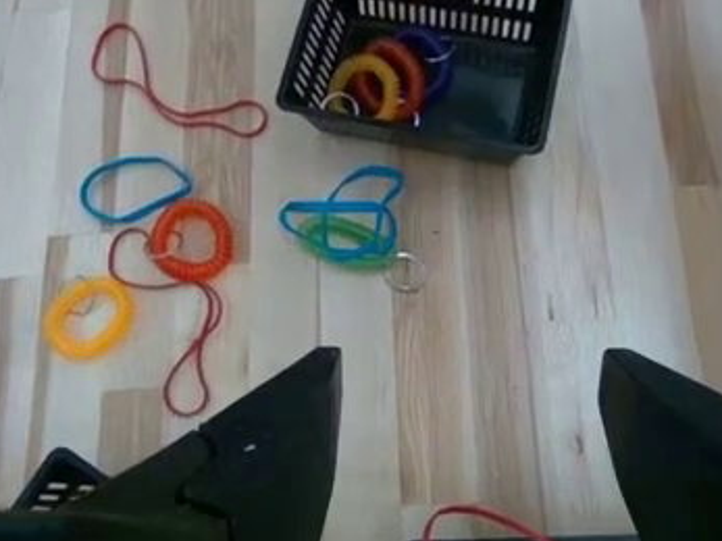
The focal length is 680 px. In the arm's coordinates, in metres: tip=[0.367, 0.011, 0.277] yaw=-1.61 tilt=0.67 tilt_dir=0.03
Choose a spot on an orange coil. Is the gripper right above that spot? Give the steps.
Orange coil: at (184, 269)
Where the gripper would land: (457, 447)
Offset right in the picture ≈ -0.165 m
Offset up in the picture ≈ 0.106 m
Picture right, in the arm's axes = (cos(yaw), sin(yaw)) = (cos(-1.61), sin(-1.61)) = (-0.039, -0.999)
Picture up, in the arm's axes = (-sin(yaw), cos(yaw)) = (0.999, -0.039)
Move = offset right × picture right + offset up × picture up = -0.165 × (-0.039, -0.999) + 0.106 × (0.999, -0.039) = (0.112, 0.161) m
Goal = tip + move = (0.367, 0.011) + (0.112, 0.161) = (0.479, 0.172) m
Distance to move = √(0.112² + 0.161²) = 0.196 m
Lined up (within 0.02 m)? 0.196 ≥ 0.02, so no
